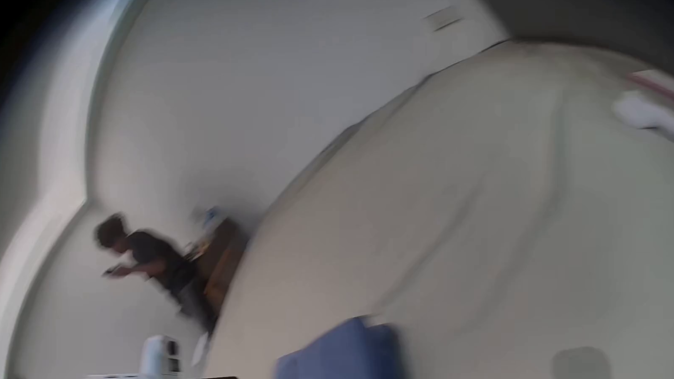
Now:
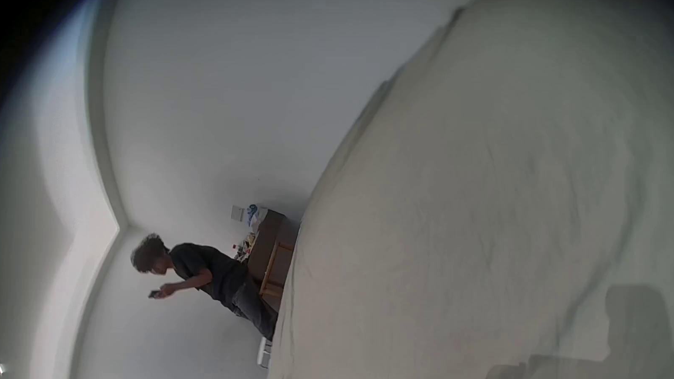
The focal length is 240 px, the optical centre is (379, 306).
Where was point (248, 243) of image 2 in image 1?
[203, 242]
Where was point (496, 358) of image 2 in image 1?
[366, 305]
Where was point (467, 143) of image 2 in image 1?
[383, 186]
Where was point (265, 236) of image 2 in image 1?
[219, 240]
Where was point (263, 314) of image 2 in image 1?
[207, 311]
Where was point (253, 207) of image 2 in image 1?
[212, 212]
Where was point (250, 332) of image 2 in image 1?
[186, 333]
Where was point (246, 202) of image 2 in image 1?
[207, 205]
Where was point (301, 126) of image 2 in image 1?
[273, 147]
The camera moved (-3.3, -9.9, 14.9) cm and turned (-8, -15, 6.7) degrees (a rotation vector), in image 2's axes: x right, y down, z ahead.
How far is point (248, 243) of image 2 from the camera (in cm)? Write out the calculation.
In image 1: (203, 242)
Lens distortion: too large to triangulate
Depth ~ 172.0 cm
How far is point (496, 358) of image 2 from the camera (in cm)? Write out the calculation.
In image 1: (366, 305)
Lens distortion: too large to triangulate
Depth ~ 19.2 cm
